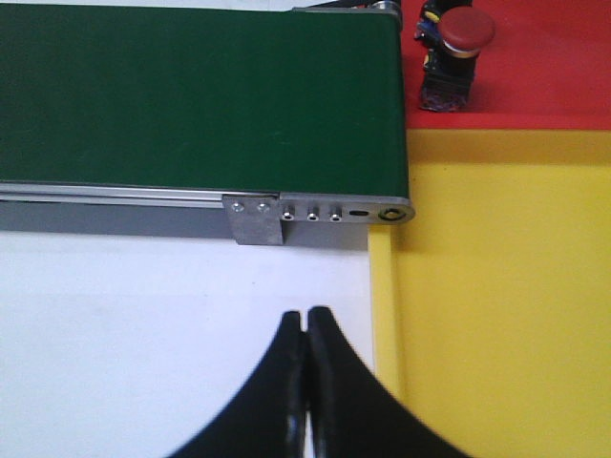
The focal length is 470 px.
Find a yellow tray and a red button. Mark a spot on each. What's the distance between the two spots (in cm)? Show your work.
Yellow tray: at (493, 285), depth ≈ 32.1 cm
Red button: at (465, 28), depth ≈ 32.3 cm
Difference across the image ≈ 17.7 cm
Depth difference = 32.3 - 32.1 = 0.2 cm
Total distance = √(difference across the image² + depth difference²) = √(17.7² + 0.2²) = 17.7 cm
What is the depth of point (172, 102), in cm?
31.1
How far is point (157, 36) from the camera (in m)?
0.335
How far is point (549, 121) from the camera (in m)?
0.342
